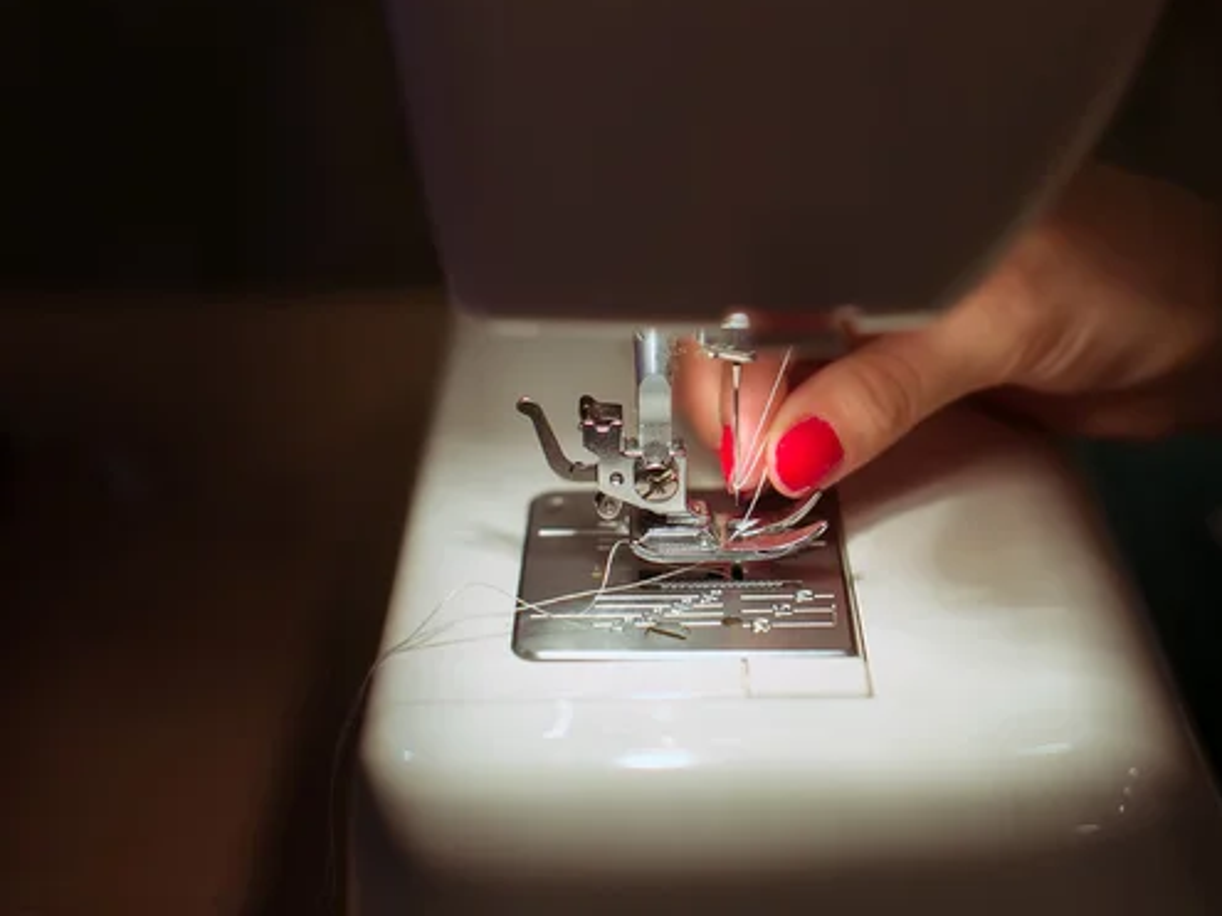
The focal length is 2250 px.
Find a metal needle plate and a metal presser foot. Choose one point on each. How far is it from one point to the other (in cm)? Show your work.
Metal needle plate: pixel (677, 601), depth ≈ 54.0 cm
Metal presser foot: pixel (665, 480), depth ≈ 54.2 cm
Difference across the image ≈ 2.9 cm
Depth difference = 54.2 - 54.0 = 0.2 cm
Total distance = sqrt(difference across the image^2 + depth difference^2) = sqrt(2.9^2 + 0.2^2) = 2.9 cm
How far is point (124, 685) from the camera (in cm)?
62.5
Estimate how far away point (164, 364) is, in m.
0.756
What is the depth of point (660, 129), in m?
0.434
